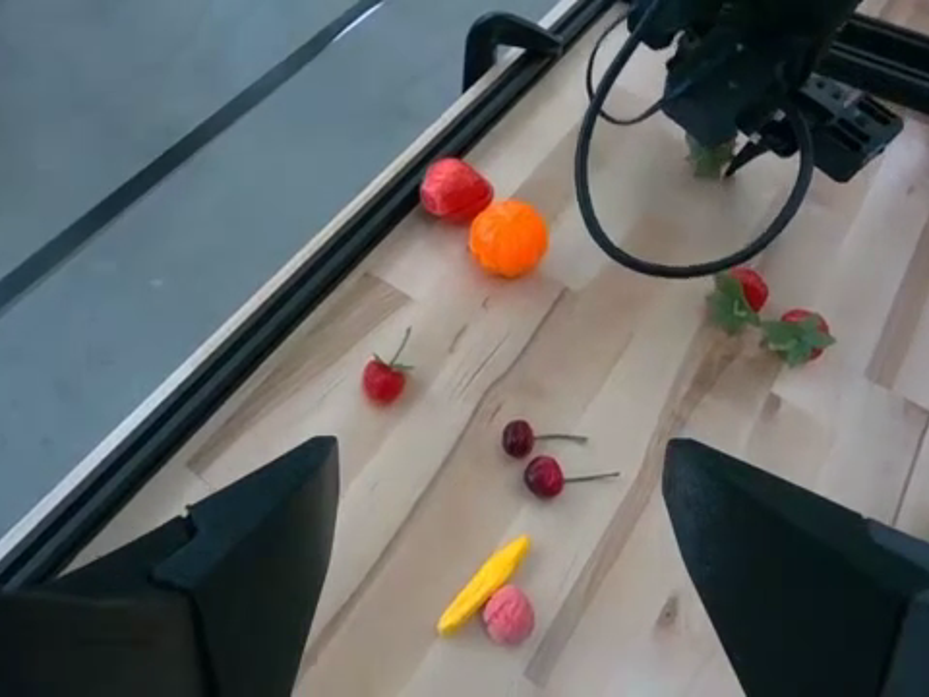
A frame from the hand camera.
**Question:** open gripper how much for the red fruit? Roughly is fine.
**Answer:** 0.05 meters

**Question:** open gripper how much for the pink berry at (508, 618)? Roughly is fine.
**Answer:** 0.03 meters

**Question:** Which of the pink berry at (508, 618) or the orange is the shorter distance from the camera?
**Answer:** the pink berry

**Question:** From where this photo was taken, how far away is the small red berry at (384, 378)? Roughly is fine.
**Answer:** 0.38 meters

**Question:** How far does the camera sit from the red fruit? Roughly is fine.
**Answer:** 0.43 meters

